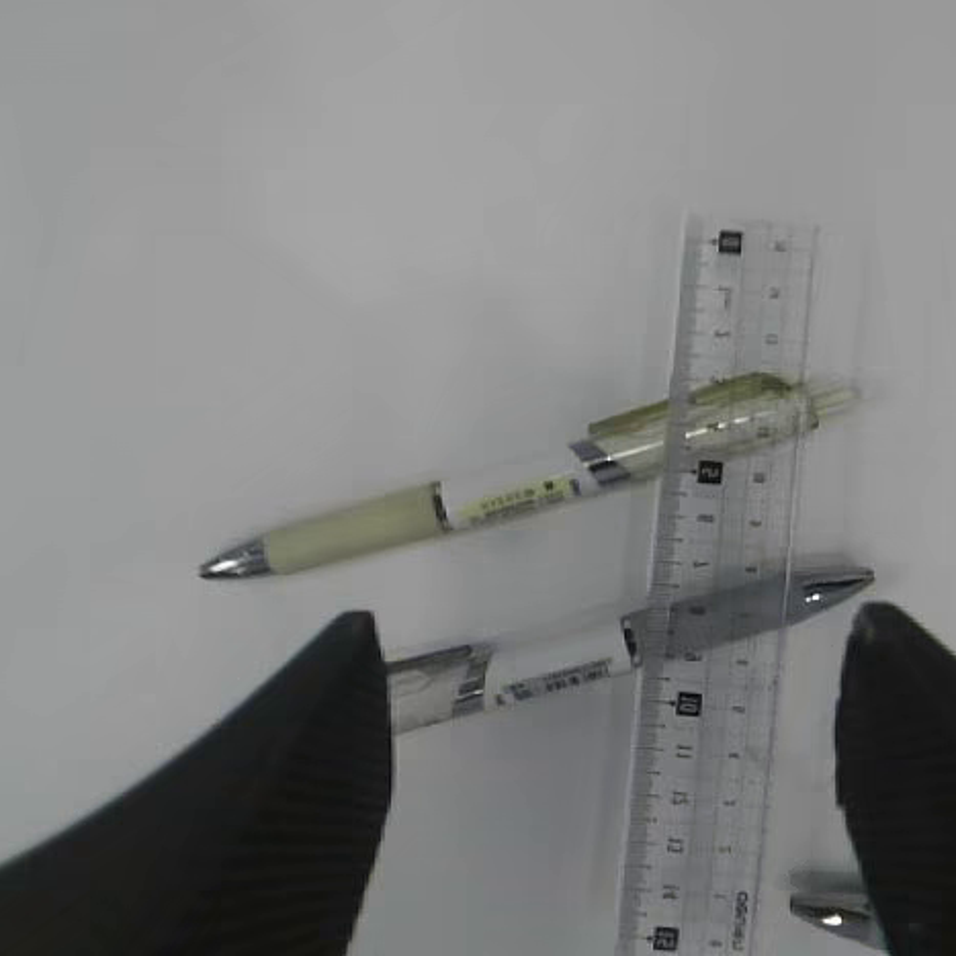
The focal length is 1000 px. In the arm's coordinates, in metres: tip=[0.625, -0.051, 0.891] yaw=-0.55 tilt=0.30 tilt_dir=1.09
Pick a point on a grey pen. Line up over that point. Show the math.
Grey pen: pixel (635, 637)
Going straight down, the gripper lands at: (610, 484)
Gap right in the picture ≈ 0.005 m
Gap up in the picture ≈ -0.033 m
Picture right, in the arm's axes = (cos(yaw), sin(yaw)) = (cos(-0.55), sin(-0.55)) = (0.853, -0.523)
Picture up, in the arm's axes = (-sin(yaw), cos(yaw)) = (0.523, 0.853)
Move = gap right × picture right + gap up × picture up = 0.005 × (0.853, -0.523) + (-0.033) × (0.523, 0.853) = (-0.013, -0.031) m
New position = tip + move = (0.625, -0.051) + (-0.013, -0.031) = (0.612, -0.082) m
Distance to move = √((-0.013)² + (-0.031)²) = 0.034 m
Lined up before the move (within 0.02 m)? 0.034 ≥ 0.02, so no
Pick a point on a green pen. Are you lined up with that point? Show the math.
Green pen: pixel (523, 486)
Going straight down, the gripper lands at: (610, 484)
Gap right in the picture ≈ -0.019 m
Gap up in the picture ≈ 0.000 m
Picture right, in the arm's axes = (cos(yaw), sin(yaw)) = (cos(-0.55), sin(-0.55)) = (0.853, -0.523)
Picture up, in the arm's axes = (-sin(yaw), cos(yaw)) = (0.523, 0.853)
Move = gap right × picture right + gap up × picture up = -0.019 × (0.853, -0.523) + 0.000 × (0.523, 0.853) = (-0.016, 0.010) m
New position = tip + move = (0.625, -0.051) + (-0.016, 0.010) = (0.609, -0.041) m
Distance to move = √((-0.016)² + 0.010²) = 0.019 m
Lined up (within 0.02 m)? 0.019 < 0.02, so yes
